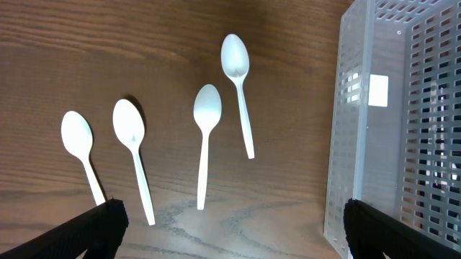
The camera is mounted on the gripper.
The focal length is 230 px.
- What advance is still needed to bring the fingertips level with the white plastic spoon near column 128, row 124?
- 206 millimeters
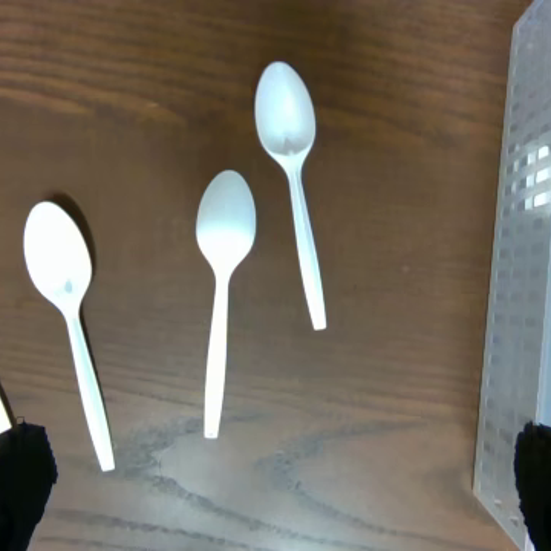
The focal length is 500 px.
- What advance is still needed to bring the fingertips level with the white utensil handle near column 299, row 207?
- 237 millimeters
